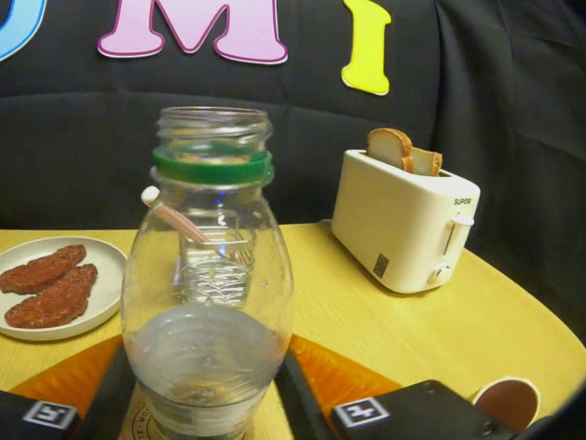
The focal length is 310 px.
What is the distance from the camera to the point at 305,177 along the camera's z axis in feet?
2.122

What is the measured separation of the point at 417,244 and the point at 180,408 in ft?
1.070

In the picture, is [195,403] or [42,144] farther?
[42,144]

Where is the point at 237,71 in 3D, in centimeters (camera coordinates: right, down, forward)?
(-8.4, -30.7, 48.4)

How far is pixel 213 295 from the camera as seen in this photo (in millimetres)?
78

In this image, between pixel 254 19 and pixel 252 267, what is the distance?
1.938ft

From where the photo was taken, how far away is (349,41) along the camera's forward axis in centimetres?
60.4

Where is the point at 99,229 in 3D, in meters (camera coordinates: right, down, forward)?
(-0.338, 0.022, 0.459)

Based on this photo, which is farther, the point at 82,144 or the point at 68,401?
the point at 82,144

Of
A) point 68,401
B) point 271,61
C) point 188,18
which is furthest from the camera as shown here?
point 271,61

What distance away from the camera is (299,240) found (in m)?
0.510

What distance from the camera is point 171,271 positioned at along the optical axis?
7.5 centimetres

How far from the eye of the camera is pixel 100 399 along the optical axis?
6.9 cm

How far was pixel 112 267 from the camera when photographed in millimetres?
331

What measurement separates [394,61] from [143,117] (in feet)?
2.218

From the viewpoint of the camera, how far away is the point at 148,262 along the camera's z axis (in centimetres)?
7.6

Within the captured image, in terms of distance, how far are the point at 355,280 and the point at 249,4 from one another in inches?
22.91

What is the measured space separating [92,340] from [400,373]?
0.945ft

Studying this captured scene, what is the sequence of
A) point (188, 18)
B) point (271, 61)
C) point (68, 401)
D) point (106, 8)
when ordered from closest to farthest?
point (68, 401)
point (106, 8)
point (188, 18)
point (271, 61)

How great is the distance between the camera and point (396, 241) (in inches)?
14.60

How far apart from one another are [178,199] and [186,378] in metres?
0.064

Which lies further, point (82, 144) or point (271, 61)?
point (271, 61)

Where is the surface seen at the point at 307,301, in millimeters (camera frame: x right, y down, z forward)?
(21, 107, 343)
